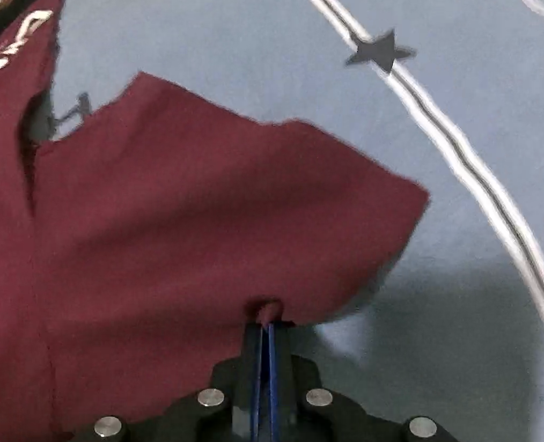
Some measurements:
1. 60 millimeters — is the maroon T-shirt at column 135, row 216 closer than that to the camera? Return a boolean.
False
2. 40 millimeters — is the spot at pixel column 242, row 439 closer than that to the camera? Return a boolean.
False
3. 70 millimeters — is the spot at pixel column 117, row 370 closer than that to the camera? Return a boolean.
False
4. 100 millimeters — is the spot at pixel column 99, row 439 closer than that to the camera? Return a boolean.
True
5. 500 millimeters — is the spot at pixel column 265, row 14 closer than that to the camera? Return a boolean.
True
